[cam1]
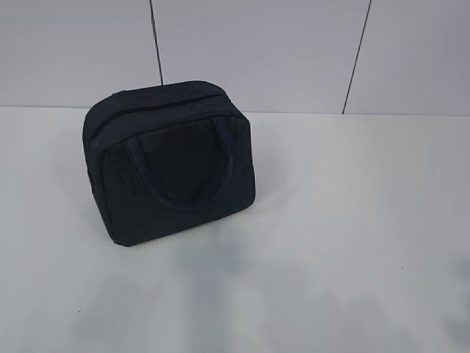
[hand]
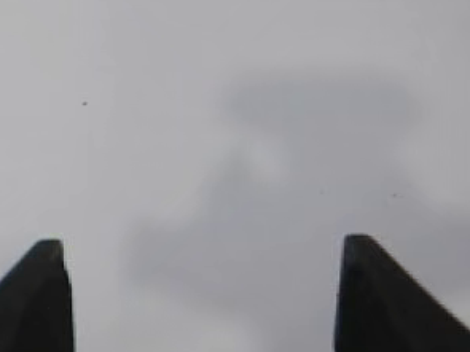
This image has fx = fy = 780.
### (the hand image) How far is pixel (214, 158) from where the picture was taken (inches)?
Looks like 15.5 in.

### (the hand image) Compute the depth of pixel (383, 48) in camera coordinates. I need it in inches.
That's 16.9 in.

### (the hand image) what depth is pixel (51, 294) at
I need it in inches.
4.2 in or so.

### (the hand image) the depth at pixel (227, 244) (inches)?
It's roughly 14.6 in from the lens.

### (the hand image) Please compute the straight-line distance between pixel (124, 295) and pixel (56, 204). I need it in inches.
Around 2.3 in, point to point.

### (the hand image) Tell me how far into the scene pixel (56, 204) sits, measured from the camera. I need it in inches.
Roughly 15.0 in from the viewpoint.

